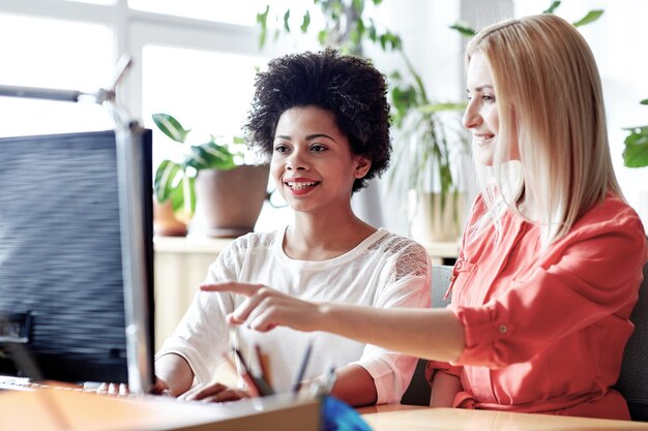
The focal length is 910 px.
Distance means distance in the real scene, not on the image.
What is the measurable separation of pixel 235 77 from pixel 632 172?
1.80m

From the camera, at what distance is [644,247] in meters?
1.37

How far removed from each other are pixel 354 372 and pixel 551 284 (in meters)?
0.40

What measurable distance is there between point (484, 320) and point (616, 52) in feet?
7.32

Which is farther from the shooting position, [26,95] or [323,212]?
[323,212]

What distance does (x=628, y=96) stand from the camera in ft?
10.4

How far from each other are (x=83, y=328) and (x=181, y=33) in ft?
10.0

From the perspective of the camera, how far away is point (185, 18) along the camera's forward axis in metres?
3.88

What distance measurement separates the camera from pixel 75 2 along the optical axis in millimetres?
3623

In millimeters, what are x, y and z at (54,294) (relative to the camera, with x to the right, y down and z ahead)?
(-296, 86, 1004)

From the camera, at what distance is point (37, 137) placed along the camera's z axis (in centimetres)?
101

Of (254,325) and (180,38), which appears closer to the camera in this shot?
(254,325)

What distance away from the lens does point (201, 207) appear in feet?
10.9

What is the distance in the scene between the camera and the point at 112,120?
3.00ft

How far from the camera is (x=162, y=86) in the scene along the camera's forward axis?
3.91 metres

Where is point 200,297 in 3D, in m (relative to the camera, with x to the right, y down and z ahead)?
(-0.25, 0.16, 1.82)

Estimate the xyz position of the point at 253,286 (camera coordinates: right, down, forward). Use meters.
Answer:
(-0.09, 0.09, 1.14)

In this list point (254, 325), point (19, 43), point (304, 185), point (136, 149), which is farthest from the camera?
point (19, 43)

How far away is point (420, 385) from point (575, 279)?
25.7 inches

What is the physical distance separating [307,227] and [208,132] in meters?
2.22

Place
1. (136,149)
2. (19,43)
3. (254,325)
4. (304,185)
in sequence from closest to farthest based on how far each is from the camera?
1. (136,149)
2. (254,325)
3. (304,185)
4. (19,43)

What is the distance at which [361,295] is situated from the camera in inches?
68.1

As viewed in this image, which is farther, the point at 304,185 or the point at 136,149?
the point at 304,185
